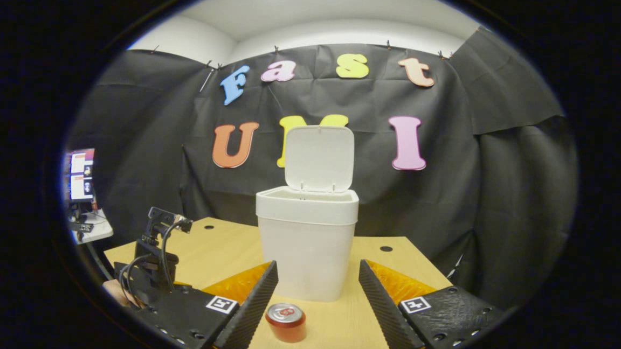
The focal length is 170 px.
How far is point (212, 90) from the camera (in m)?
0.886
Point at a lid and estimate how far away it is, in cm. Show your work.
Pixel: (319, 145)
Opposite edges: (285, 157), (353, 160)
Span in the image = sqrt((353 - 285)^2 + (160 - 157)^2) = 68 px
Actual span ≈ 18.9 cm
Depth = focal length * actual span / span in the image = 170 * 18.9 / 68 = 47.2 cm
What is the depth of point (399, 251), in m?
0.613
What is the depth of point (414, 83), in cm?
66.6
